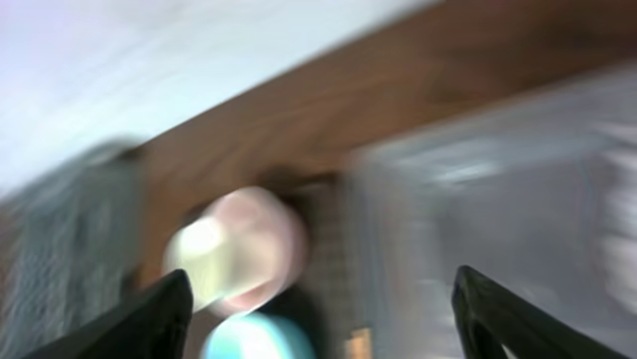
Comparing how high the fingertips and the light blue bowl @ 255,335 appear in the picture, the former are higher.
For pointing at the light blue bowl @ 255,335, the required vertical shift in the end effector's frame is down.
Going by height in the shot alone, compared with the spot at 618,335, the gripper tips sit higher.
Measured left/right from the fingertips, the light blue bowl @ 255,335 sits 5.9 cm left.
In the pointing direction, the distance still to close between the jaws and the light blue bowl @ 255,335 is 14.8 cm.
